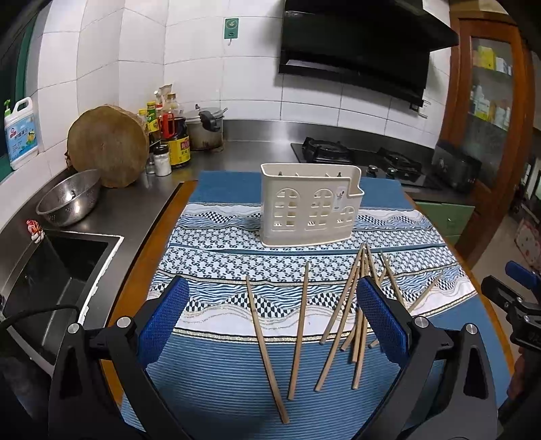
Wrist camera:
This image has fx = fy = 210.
From the camera's viewpoint, is the point at column 322, row 376 closer in than the point at column 157, row 104?
A) No
B) Yes
Answer:
B) Yes
Tell me how far into the scene the point at column 373, row 55 sits, measured from the camera.
A) 2721 mm
B) 5187 mm
C) 749 mm
D) 1427 mm
Answer:
C) 749 mm
Determine whether the point at column 221, row 280 or the point at column 252, row 80 is closer to the camera.
A) the point at column 252, row 80
B) the point at column 221, row 280
Answer:
B) the point at column 221, row 280
What's the z-distance of the point at column 168, row 148 from the camera?
A) 327 mm
B) 1297 mm
C) 651 mm
Answer:
C) 651 mm
Checking: how far is the point at column 322, row 376 from the point at column 168, row 148?
A) 772 mm
B) 534 mm
Answer:
A) 772 mm
From this vantage point, how far off is the point at column 159, row 367?
A) 422 mm
B) 193 mm
C) 921 mm
D) 88 mm
Answer:
B) 193 mm
The point at column 373, row 55 is how far from the point at column 157, row 104?
A) 1867 mm
B) 1131 mm
Answer:
B) 1131 mm
how far between the point at column 159, row 367 and the point at column 252, row 80
A) 1155 mm
B) 631 mm
Answer:
A) 1155 mm
